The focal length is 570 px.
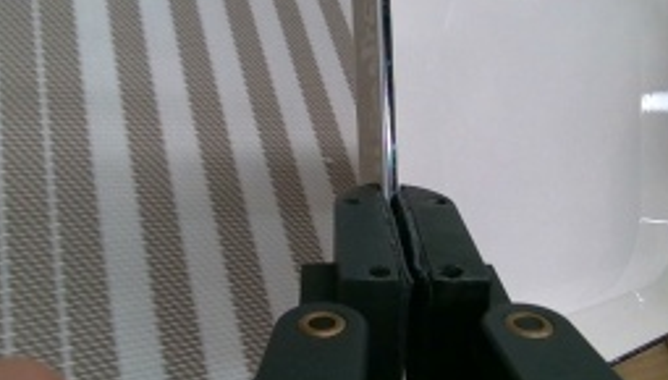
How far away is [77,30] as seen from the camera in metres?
0.195

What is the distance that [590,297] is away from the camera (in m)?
0.180

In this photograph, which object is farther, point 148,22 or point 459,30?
point 148,22

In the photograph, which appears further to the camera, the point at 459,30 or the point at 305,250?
the point at 305,250

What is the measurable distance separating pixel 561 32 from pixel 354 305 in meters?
0.139

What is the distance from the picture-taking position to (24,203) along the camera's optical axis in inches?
6.27

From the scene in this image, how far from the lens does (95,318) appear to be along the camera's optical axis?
0.498ft

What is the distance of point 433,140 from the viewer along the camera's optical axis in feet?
0.472

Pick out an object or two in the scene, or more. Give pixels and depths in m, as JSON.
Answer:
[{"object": "tray", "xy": [559, 85], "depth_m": 0.176}]

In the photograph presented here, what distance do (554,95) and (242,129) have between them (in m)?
0.105

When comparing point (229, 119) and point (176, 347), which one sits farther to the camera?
point (229, 119)

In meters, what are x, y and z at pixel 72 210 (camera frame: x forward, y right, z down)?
(0.164, -0.075, 0.006)

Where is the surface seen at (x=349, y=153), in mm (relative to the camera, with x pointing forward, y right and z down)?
(219, 6, -14)

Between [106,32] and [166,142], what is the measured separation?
0.048 meters

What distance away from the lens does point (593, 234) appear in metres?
0.183

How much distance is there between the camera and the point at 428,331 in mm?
78

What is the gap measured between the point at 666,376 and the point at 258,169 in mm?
189

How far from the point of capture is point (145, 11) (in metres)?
0.212
